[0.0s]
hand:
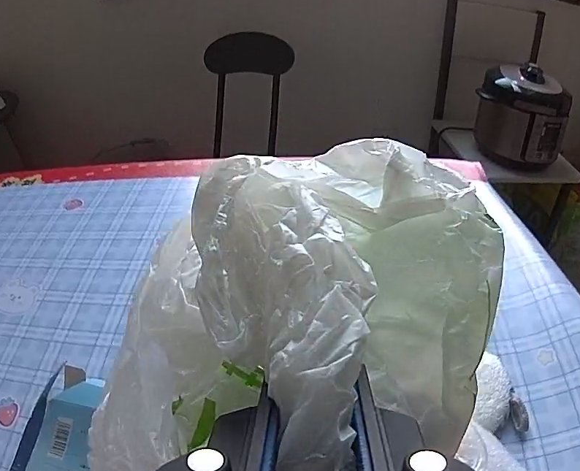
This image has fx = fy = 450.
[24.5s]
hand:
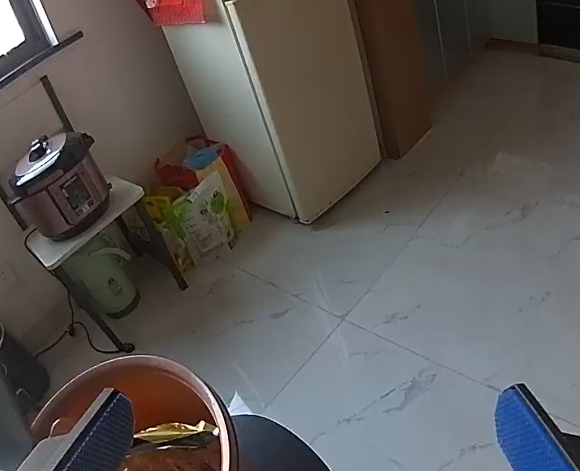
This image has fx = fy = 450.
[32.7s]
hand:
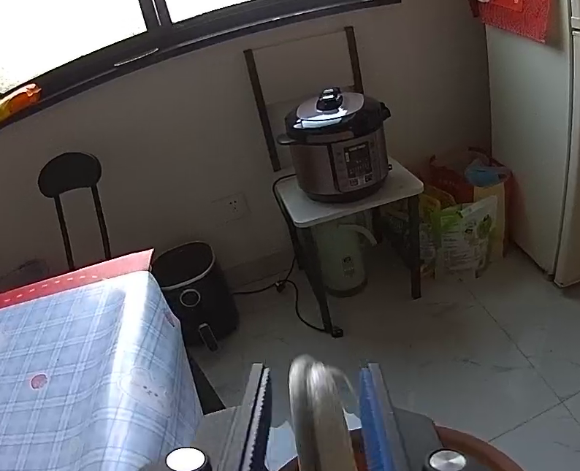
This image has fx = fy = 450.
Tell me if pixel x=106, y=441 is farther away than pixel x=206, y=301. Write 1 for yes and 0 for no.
0
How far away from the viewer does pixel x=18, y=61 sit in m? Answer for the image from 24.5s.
Somewhere near 1.371 m.
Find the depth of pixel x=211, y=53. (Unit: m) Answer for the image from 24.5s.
I'd say 1.362 m.
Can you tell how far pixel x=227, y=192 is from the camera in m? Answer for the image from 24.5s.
It's about 1.676 m away.
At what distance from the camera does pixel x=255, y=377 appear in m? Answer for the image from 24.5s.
Around 1.239 m.
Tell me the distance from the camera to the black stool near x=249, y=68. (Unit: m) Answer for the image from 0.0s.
About 1.137 m.
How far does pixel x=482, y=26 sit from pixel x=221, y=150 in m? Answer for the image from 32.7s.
My estimate is 1.042 m.
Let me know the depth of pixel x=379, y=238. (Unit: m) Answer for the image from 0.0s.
About 0.128 m.
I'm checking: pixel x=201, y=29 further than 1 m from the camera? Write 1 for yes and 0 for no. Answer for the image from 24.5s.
1
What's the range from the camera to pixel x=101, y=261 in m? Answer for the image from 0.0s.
Depth: 0.470 m.
